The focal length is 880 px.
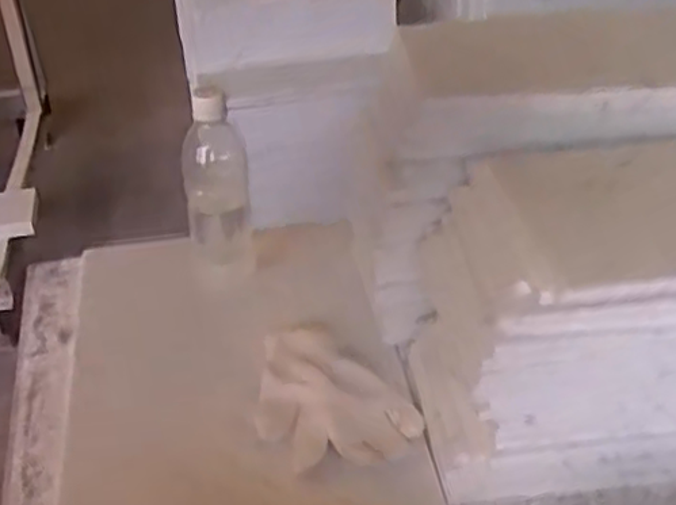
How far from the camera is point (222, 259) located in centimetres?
94.8

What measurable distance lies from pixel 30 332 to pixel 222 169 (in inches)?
10.28

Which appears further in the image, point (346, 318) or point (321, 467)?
point (346, 318)

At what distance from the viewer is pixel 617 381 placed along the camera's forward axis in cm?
60.1

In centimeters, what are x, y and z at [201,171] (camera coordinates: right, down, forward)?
(-13.2, -7.8, 84.0)

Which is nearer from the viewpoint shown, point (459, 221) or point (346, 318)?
point (459, 221)

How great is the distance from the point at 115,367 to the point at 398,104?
0.373m

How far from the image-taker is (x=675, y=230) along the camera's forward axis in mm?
600

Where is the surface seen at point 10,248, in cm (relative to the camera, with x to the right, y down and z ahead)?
(-82.7, -1.2, 215.1)

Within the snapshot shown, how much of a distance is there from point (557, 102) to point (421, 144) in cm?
10.5

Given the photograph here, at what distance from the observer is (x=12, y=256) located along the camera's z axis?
7.082 feet

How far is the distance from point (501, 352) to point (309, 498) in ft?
0.680

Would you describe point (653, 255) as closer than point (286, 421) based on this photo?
Yes

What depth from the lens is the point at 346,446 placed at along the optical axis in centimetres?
71.6

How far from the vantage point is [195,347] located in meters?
0.852

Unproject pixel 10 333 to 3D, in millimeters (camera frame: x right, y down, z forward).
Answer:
(-793, 196, 2052)

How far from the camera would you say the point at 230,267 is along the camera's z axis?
949mm

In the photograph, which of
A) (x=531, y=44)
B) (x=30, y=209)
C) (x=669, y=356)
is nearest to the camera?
(x=669, y=356)

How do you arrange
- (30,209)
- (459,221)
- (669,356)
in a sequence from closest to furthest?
(669,356), (459,221), (30,209)

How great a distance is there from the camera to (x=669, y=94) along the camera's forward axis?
2.213 feet

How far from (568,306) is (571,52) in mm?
271

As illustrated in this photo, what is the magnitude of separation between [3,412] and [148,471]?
1.441 metres

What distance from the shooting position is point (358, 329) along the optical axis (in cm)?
80.5
